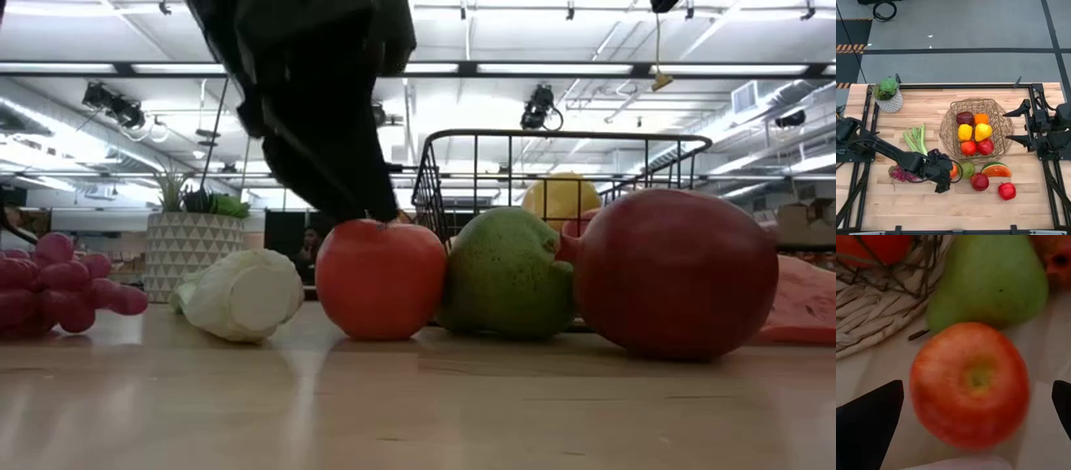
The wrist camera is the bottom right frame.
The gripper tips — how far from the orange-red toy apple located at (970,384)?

about 0.7 centimeters

